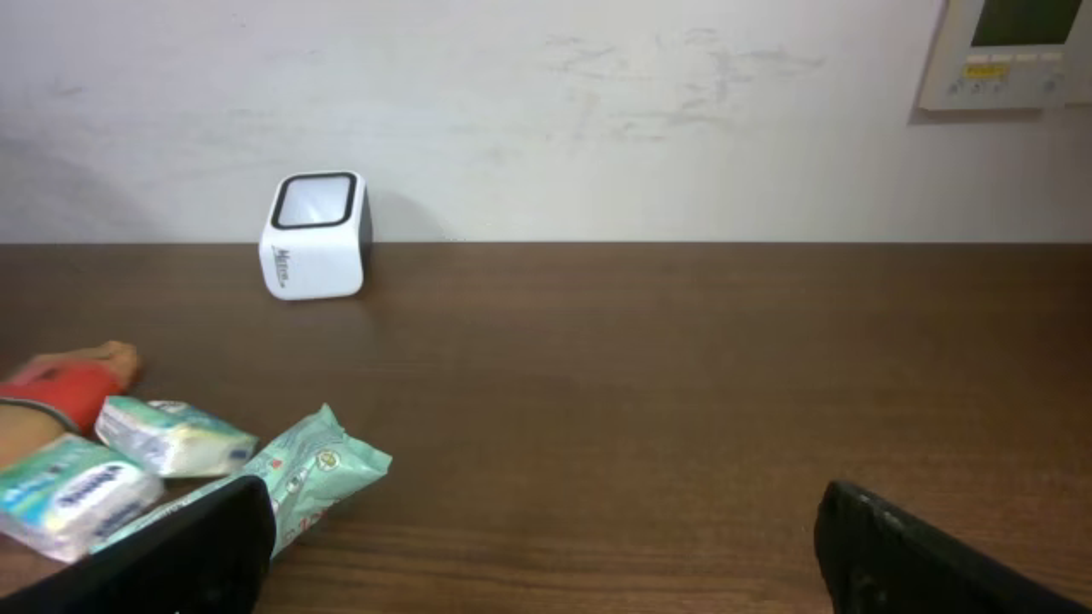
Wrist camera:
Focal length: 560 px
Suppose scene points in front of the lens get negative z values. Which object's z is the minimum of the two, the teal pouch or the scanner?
the scanner
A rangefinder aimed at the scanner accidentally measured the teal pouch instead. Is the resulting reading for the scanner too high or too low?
too low
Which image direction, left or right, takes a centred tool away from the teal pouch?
right
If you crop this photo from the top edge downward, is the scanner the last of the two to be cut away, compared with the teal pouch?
no
